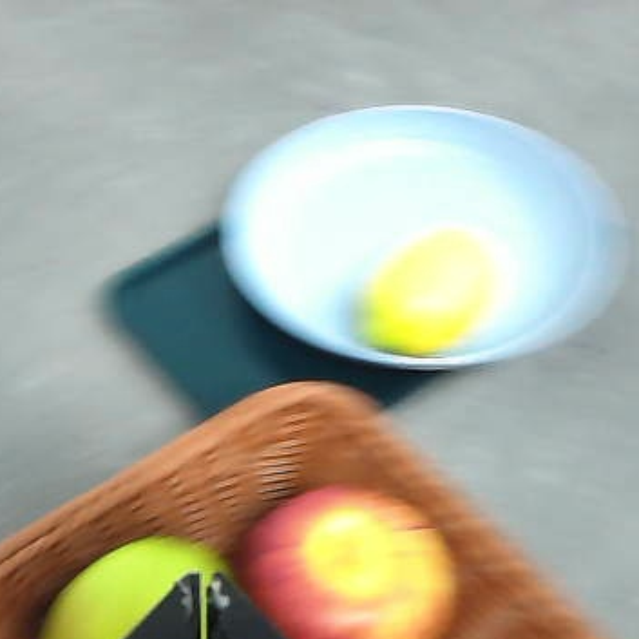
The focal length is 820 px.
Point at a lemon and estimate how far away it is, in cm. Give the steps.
Position in the image: (433, 290)
Endpoints: (379, 346), (484, 241)
Apparent size = √((484 − 379)² + (346 − 241)²) = 148 px
True size ≈ 7.7 cm
Depth = focal length × true size / apparent size = 820 × 7.7 / 148 = 42.7 cm
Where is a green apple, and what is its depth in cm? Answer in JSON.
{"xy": [114, 592], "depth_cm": 29.9}
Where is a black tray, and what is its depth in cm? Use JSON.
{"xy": [180, 306], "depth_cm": 47.9}
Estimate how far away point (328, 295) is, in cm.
47.4
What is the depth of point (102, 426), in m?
0.440
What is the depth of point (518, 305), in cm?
45.6
